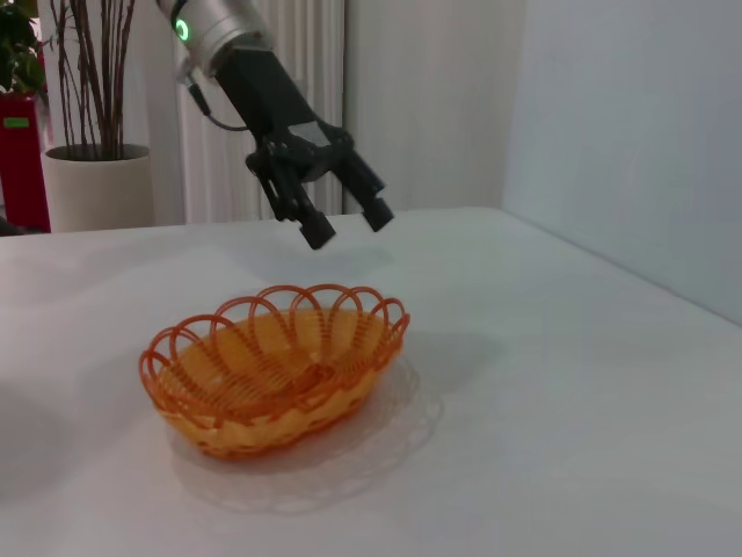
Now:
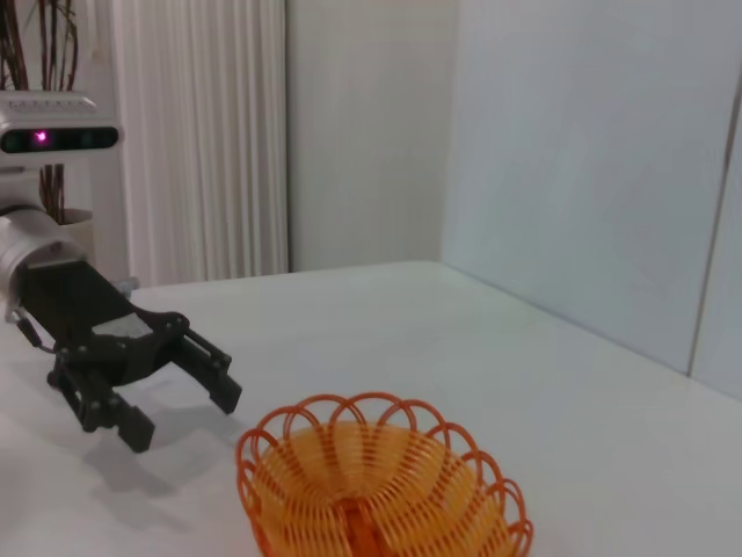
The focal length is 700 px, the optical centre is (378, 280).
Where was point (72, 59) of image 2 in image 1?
out of view
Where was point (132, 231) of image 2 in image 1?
[188, 168]
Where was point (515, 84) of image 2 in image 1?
[595, 17]
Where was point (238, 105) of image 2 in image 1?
[296, 41]
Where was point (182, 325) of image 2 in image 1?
moved
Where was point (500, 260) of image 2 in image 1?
[566, 209]
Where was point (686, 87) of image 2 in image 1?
out of view
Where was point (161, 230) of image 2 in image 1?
[217, 168]
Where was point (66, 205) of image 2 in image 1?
[125, 141]
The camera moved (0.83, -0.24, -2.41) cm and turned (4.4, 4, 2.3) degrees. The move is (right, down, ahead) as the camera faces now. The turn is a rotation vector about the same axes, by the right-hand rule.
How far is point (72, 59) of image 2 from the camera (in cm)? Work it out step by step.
Same point in image 1: out of view, so can't triangulate
Estimated depth ≈ 187.6 cm
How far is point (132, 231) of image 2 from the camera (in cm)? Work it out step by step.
Same point in image 1: (188, 168)
Lens distortion: small
Without the rotation = (188, 168) rotated by (-4.4, -4, -2.3) degrees = (133, 230)
Disparity in x = 133 − 132 = 1 px, too small to triangulate
Estimated depth ≈ 189.8 cm
